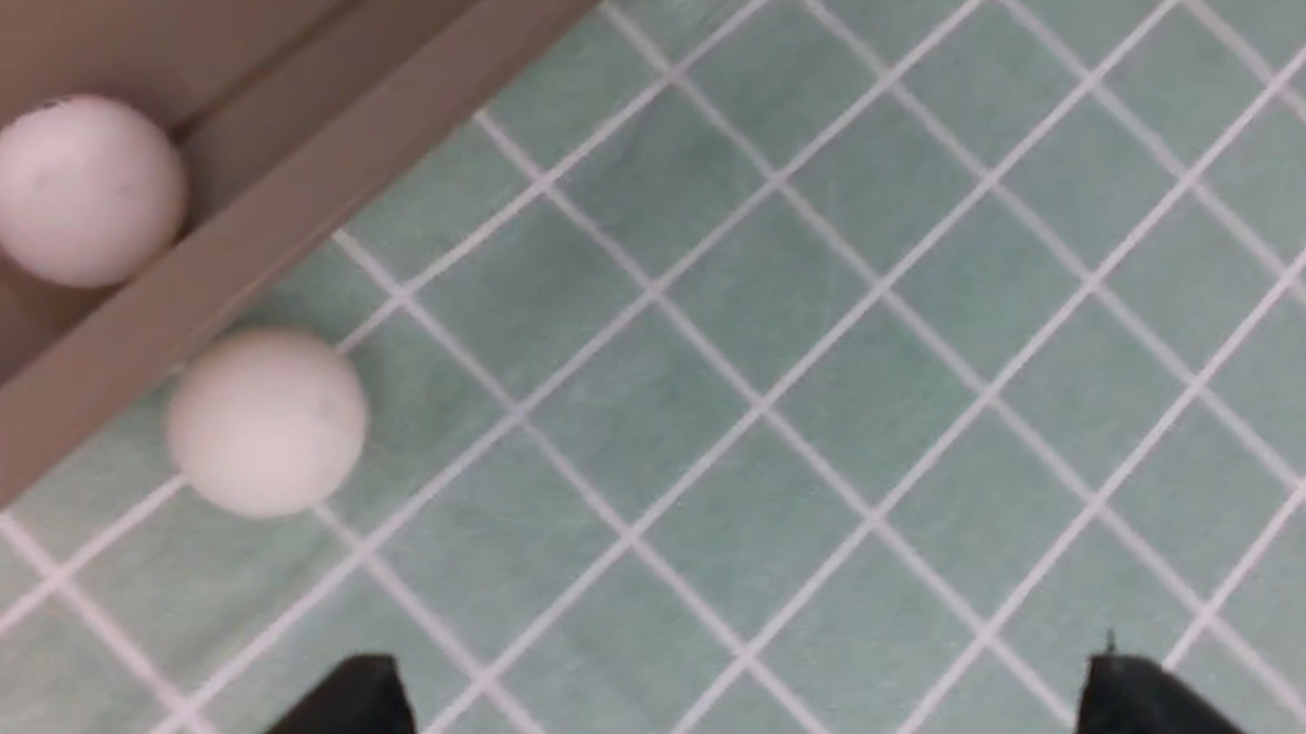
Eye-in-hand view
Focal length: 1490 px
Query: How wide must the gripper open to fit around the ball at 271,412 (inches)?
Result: Around 1.4 in.
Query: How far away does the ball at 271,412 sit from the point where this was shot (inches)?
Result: Around 11.0 in.
